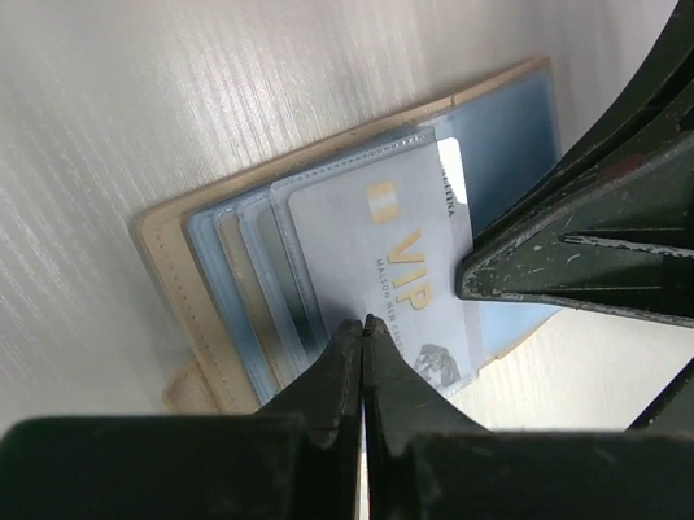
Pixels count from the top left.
depth of the open holder at pixel (166, 232): 0.127 m.
the card at pixel (379, 250) depth: 0.155 m.
depth to the spot at pixel (546, 232): 0.149 m.
which farther the spot at pixel (409, 106) vs the spot at pixel (199, 332): The spot at pixel (409, 106).
depth to the spot at pixel (7, 258): 0.111 m.
